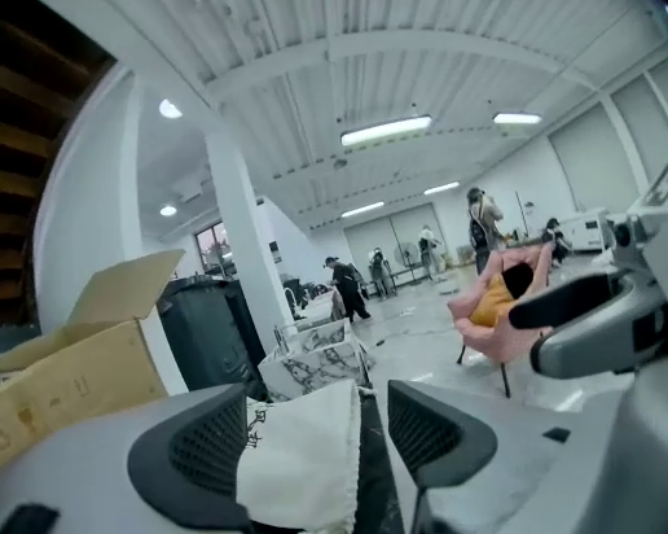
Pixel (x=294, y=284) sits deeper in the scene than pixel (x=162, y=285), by 9.6 feet.
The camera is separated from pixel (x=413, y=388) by 0.2 feet.
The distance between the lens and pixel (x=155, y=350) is 1.6 feet.
